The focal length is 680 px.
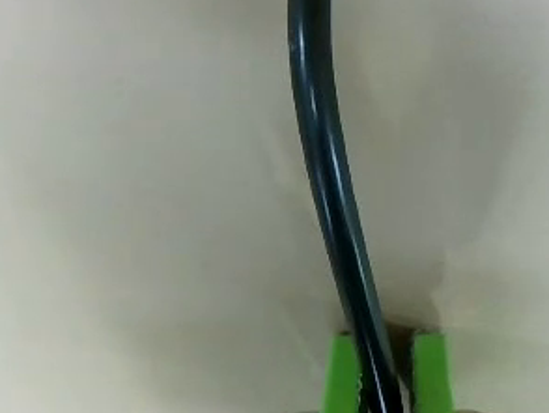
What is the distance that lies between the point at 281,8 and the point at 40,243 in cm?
7.9

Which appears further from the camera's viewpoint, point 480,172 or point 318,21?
point 480,172

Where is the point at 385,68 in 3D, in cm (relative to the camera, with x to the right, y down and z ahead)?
(2.1, -2.7, 12.7)

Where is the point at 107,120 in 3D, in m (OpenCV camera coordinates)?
(-0.036, -0.018, 0.140)

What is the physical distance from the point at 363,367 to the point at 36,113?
87 mm

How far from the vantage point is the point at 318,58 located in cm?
11.2

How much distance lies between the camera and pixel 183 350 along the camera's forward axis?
16.2 centimetres

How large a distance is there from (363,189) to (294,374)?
0.167 feet

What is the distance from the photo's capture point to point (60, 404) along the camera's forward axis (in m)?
0.176

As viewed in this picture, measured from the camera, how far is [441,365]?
0.412ft

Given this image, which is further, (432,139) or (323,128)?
(432,139)

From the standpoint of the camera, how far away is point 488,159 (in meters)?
0.132

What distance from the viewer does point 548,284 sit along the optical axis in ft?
0.464

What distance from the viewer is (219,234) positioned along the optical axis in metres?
0.147

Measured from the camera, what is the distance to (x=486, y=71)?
0.409 ft

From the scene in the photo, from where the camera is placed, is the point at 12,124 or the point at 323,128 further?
the point at 12,124

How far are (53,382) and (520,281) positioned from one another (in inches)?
4.80
